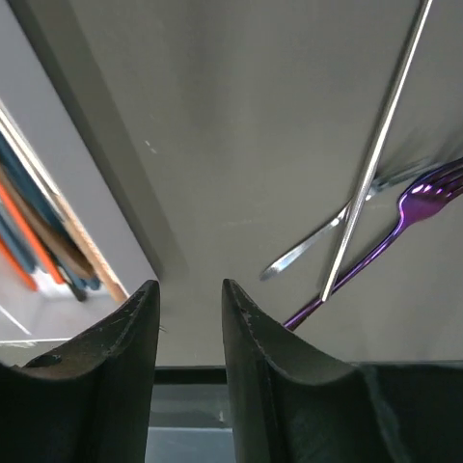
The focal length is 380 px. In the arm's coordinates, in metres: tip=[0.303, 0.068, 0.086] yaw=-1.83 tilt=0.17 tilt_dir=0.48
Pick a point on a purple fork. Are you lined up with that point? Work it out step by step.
Purple fork: pixel (438, 187)
Going straight down, the gripper lands at: (207, 180)
Error right in the image ~ 0.116 m
Error up in the image ~ 0.007 m
Image right, in the arm's axes = (cos(yaw), sin(yaw)) = (cos(-1.83), sin(-1.83)) = (-0.256, -0.967)
Image up, in the arm's axes = (-sin(yaw), cos(yaw)) = (0.967, -0.256)
Move = error right * image right + error up * image up = 0.116 * (-0.256, -0.967) + 0.007 * (0.967, -0.256) = (-0.023, -0.114) m
Goal = tip + move = (0.303, 0.068) + (-0.023, -0.114) = (0.280, -0.046) m
Length of the move = sqrt((-0.023)**2 + (-0.114)**2) = 0.116 m
Lined up (within 0.02 m)? 0.116 >= 0.02, so no
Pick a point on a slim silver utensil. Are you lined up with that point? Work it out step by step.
Slim silver utensil: pixel (380, 134)
Going straight down, the gripper lands at: (207, 180)
Error right in the image ~ 0.079 m
Error up in the image ~ 0.034 m
Image right, in the arm's axes = (cos(yaw), sin(yaw)) = (cos(-1.83), sin(-1.83)) = (-0.256, -0.967)
Image up, in the arm's axes = (-sin(yaw), cos(yaw)) = (0.967, -0.256)
Move = error right * image right + error up * image up = 0.079 * (-0.256, -0.967) + 0.034 * (0.967, -0.256) = (0.013, -0.085) m
Goal = tip + move = (0.303, 0.068) + (0.013, -0.085) = (0.316, -0.017) m
Length of the move = sqrt(0.013**2 + (-0.085)**2) = 0.086 m
Lined up (within 0.02 m)? 0.086 >= 0.02, so no
